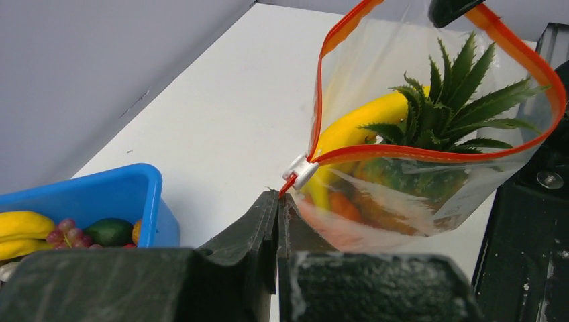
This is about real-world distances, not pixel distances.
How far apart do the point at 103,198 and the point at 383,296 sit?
0.482m

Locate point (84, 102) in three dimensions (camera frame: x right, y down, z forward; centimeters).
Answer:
(-42.1, -12.8, 59.5)

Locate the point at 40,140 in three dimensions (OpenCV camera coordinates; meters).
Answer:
(-0.477, -0.046, 0.553)

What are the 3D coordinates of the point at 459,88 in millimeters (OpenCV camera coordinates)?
(135, -60, 228)

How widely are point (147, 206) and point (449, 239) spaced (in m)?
0.397

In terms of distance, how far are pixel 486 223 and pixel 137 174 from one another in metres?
0.481

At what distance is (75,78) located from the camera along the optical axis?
0.565 m

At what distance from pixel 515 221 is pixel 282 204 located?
1.353 feet

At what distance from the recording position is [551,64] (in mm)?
526

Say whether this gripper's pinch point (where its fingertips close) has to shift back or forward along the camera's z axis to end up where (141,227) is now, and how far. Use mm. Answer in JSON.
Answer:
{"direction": "forward", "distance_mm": 192}

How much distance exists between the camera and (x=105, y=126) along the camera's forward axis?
0.647 m

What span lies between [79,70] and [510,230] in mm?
779

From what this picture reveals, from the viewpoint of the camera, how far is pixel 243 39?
29.96 inches

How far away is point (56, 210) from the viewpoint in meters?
0.425

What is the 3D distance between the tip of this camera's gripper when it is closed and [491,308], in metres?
0.344

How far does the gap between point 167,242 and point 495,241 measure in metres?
0.439

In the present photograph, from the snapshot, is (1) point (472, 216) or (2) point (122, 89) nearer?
(1) point (472, 216)

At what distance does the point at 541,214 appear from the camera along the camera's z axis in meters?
0.386

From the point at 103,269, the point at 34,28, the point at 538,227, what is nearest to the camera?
the point at 103,269

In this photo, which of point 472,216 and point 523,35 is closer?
point 472,216

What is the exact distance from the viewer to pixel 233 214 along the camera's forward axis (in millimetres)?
471

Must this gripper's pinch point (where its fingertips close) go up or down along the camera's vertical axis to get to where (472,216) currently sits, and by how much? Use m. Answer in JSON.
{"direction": "down", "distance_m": 0.056}

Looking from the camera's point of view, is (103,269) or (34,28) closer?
(103,269)

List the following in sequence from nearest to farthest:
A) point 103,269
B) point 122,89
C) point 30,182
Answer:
point 103,269 → point 30,182 → point 122,89

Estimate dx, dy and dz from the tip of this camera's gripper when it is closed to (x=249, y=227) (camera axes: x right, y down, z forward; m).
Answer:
(-0.008, 0.004, -0.055)

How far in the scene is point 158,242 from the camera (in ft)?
1.207

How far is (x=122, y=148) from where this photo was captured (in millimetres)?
605
